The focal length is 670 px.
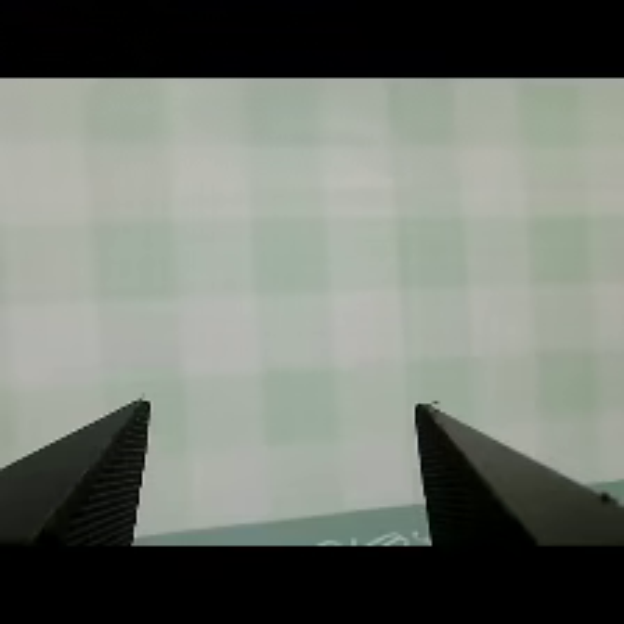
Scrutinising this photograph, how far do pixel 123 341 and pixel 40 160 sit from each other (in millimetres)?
94

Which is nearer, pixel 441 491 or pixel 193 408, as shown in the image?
pixel 441 491

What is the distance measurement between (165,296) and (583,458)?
25.4 cm

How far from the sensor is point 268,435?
0.340 metres

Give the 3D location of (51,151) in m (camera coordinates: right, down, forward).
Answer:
(-0.113, -0.081, 0.316)

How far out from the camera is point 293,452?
1.126 ft

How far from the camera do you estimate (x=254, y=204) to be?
1.112 ft

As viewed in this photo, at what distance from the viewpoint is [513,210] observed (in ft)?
1.229

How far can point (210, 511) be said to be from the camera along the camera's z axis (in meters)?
0.333

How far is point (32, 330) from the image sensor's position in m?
0.313

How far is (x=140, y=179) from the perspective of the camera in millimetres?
326

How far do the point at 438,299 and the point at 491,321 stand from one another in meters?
0.034

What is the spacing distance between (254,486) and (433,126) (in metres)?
0.214

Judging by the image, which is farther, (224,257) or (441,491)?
(224,257)

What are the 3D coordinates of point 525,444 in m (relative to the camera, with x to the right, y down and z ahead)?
(0.131, 0.068, 0.376)

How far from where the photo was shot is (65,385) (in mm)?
316

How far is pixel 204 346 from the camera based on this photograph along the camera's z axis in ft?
1.090

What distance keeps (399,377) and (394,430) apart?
28 mm

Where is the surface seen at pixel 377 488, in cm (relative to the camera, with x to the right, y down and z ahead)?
(4.6, 8.8, 35.5)

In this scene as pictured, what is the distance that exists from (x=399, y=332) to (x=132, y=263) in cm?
14.3

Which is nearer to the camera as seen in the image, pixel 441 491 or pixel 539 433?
pixel 441 491
